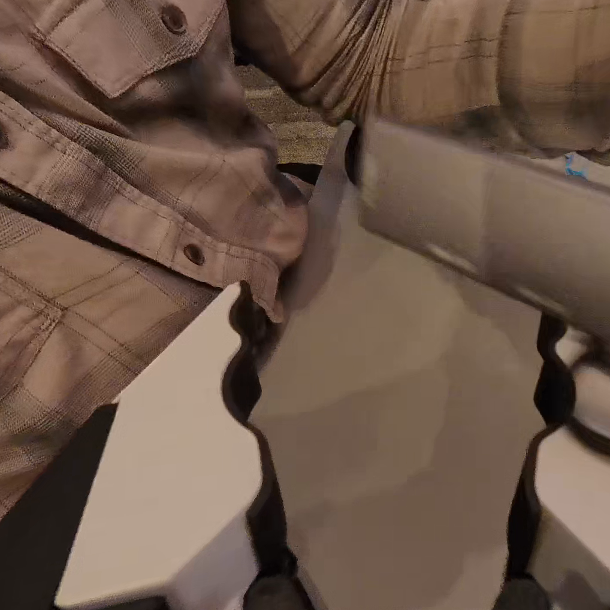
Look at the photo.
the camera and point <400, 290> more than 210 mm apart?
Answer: Yes
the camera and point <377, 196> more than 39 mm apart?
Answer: Yes
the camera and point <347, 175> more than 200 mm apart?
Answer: Yes
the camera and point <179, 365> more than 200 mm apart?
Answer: No
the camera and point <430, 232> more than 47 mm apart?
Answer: Yes
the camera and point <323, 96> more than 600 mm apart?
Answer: No
